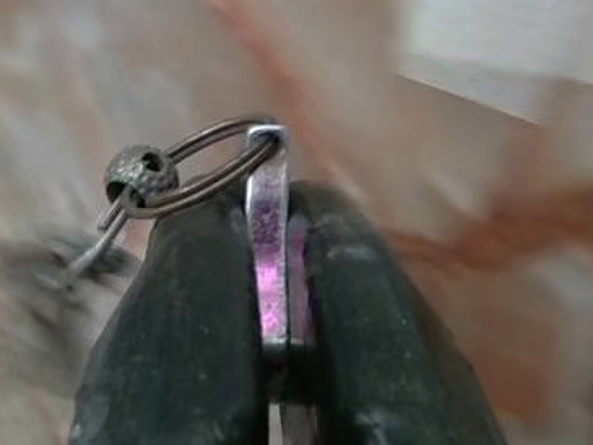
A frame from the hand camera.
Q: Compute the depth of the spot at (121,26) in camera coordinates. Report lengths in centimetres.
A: Estimated at 22.3 cm.
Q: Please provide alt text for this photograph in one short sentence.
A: Two dark gripper fingers pinch a slim metal piece with a ring and a round bead attached.
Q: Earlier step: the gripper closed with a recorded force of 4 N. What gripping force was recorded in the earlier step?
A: 4 N
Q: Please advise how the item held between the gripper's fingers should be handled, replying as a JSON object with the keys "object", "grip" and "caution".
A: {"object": "flat metal piece with a ring attached", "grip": "hold firmly by its flat sides", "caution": "move slowly so that the dangling ring does not swing or snag"}
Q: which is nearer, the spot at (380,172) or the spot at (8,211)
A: The spot at (380,172).
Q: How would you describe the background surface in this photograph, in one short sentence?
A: The background is a blurred, mottled surface in beige and grey with reddish-brown streaks.
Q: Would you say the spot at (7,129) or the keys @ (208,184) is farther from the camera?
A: The spot at (7,129) is more distant.
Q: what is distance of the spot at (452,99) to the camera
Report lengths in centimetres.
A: That's 15.5 cm.
